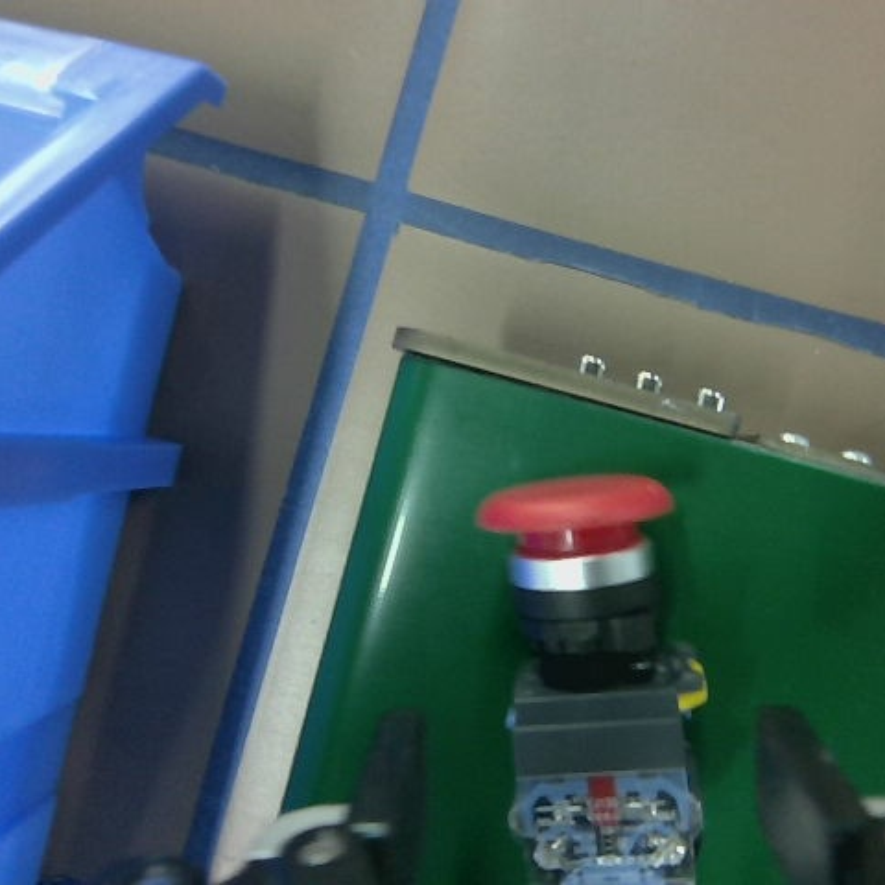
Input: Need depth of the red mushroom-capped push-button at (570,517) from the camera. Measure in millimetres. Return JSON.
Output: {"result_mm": 176}
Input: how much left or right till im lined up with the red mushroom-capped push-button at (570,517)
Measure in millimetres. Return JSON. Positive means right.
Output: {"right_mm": -2}
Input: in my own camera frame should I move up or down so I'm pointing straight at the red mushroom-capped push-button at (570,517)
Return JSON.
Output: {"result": "up"}
